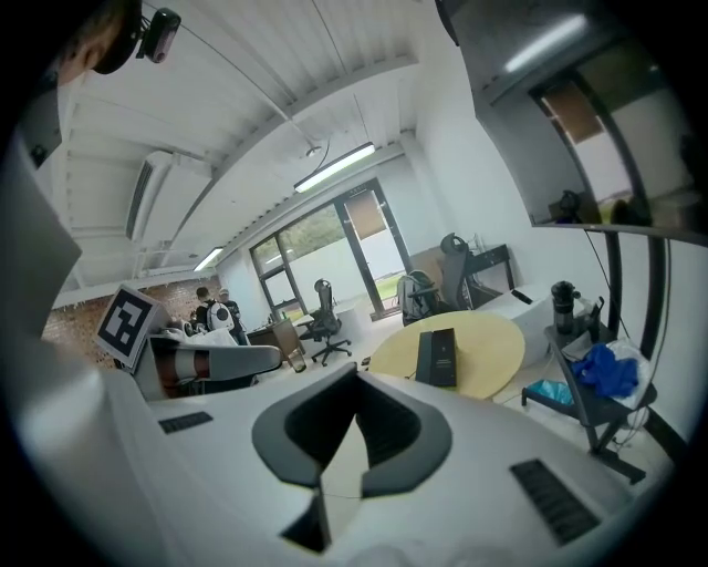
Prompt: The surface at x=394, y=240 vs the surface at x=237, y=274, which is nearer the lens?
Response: The surface at x=394, y=240 is closer.

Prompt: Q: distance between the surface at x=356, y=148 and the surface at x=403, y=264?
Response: I'd say 1.90 m.

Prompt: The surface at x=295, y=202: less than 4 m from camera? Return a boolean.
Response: true

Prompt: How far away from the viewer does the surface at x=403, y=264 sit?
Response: 2.82 m.

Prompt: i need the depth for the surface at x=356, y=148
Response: That's 1.65 m.

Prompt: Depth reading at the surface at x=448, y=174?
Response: Roughly 1.57 m.

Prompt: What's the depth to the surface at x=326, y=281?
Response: Roughly 2.17 m from the viewpoint.

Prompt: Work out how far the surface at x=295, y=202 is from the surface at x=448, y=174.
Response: My estimate is 2.46 m.

